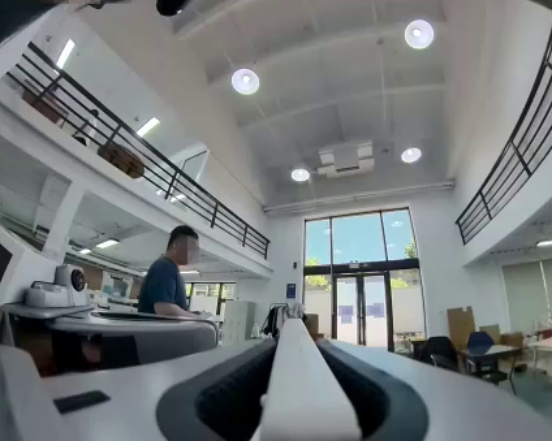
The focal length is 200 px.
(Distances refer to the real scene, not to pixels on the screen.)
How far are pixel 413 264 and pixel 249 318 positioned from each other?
511.1cm

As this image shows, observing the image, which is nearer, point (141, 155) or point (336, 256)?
point (141, 155)

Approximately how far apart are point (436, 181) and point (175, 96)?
24.444 ft

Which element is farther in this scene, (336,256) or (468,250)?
(336,256)

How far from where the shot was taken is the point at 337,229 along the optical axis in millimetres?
6216

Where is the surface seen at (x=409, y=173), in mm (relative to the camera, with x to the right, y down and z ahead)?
(4112, -1564, 5341)

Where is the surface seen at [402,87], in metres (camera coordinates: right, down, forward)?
(3.013, -3.382, 3.874)

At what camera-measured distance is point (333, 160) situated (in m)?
5.28

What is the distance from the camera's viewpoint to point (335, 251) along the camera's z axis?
19.414 feet

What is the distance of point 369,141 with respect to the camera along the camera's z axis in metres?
4.83

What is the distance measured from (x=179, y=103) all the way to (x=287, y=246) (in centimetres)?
510.4

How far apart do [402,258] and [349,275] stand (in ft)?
5.40

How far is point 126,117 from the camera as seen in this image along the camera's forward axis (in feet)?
15.08

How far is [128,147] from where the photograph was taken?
376.7 centimetres

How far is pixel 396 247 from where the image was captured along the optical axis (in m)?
5.10

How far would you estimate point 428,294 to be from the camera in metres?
3.96

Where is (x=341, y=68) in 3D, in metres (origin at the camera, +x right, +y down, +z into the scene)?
(1.441, -3.610, 3.920)

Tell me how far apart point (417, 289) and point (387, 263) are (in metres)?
1.12

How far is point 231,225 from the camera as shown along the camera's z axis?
5307 millimetres

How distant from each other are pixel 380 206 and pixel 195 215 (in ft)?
17.47
